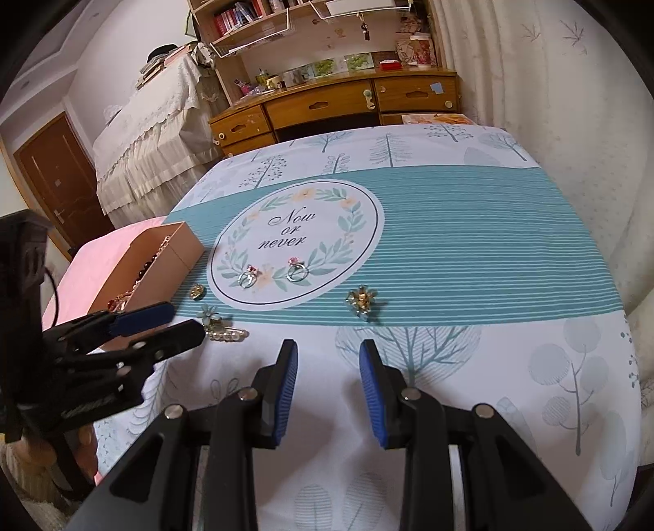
[INFO] brooch pixel: (225, 333)
